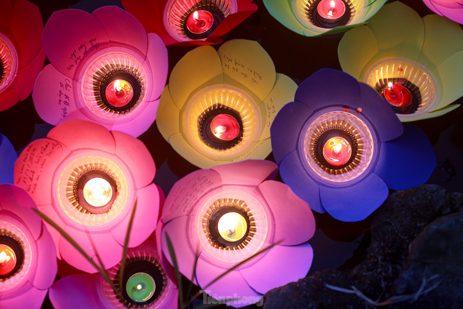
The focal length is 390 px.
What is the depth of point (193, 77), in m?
0.493
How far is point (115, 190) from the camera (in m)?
0.504
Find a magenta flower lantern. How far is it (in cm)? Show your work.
Position in the image: (91, 188)
Endpoints: (47, 134), (136, 245)
Size in the image = sqrt((136 - 47)^2 + (245 - 134)^2) = 142 px
True size ≈ 17.0 cm
Depth = focal length * true size / size in the image = 390 * 17.0 / 142 = 46.7 cm
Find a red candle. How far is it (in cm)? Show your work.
Position in the image: (225, 127)
Endpoints: (211, 121), (239, 134)
Size in the image = sqrt((239 - 211)^2 + (134 - 121)^2) = 31 px
True size ≈ 4.1 cm
Depth = focal length * true size / size in the image = 390 * 4.1 / 31 = 51.6 cm
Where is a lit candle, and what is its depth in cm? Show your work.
Position in the image: (397, 95)
Endpoints: (384, 89), (411, 102)
Size in the image = sqrt((411 - 384)^2 + (102 - 89)^2) = 30 px
True size ≈ 4.0 cm
Depth = focal length * true size / size in the image = 390 * 4.0 / 30 = 52.0 cm
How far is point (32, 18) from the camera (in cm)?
51.9
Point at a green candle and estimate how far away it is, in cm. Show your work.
Position in the image: (140, 286)
Endpoints: (129, 297), (151, 276)
Size in the image = sqrt((151 - 129)^2 + (297 - 276)^2) = 30 px
True size ≈ 3.7 cm
Depth = focal length * true size / size in the image = 390 * 3.7 / 30 = 48.1 cm
